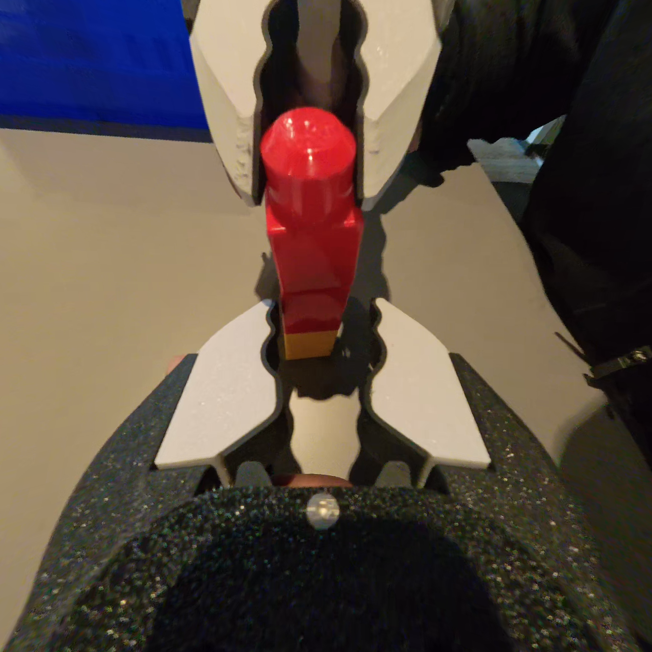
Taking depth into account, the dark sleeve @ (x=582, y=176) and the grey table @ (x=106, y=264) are 36.3 centimeters apart.
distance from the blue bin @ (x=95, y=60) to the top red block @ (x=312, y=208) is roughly 33.0 centimeters
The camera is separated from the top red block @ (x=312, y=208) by 7.9 centimeters.
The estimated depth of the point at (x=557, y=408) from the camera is 18.9 centimeters.
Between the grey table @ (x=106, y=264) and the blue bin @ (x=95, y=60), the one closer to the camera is the grey table.
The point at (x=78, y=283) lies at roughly 19.8 centimeters from the camera.
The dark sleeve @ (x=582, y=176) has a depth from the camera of 20.3 centimeters.
